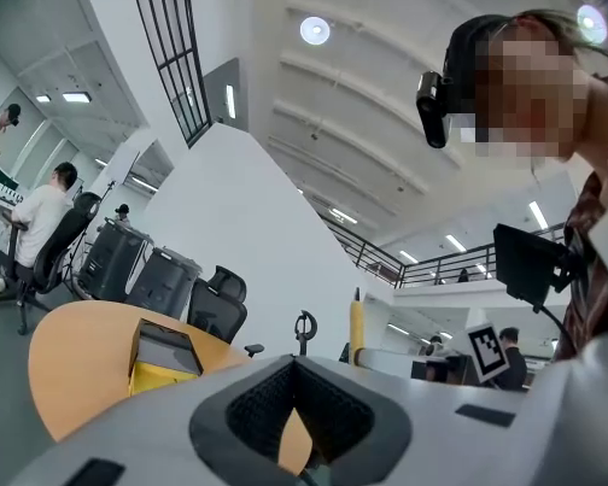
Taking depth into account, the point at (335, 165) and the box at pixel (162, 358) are 6.88 meters apart.
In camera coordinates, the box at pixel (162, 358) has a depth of 0.40 meters.
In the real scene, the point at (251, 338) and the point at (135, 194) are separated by 5.66 meters, point to point.
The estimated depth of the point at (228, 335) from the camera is 1.04 meters.
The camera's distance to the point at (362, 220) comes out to 7.64 meters.
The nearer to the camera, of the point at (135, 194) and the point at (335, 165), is the point at (135, 194).
